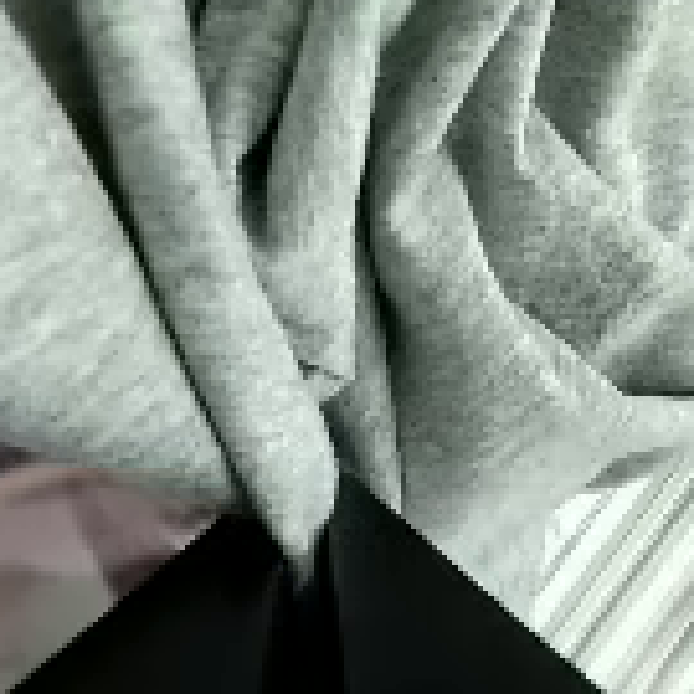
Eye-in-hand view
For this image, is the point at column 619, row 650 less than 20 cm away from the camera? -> no
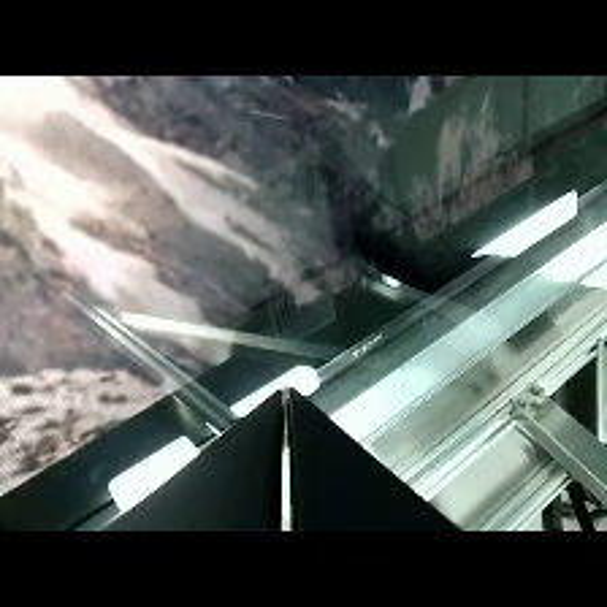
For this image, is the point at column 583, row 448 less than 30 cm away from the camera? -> no
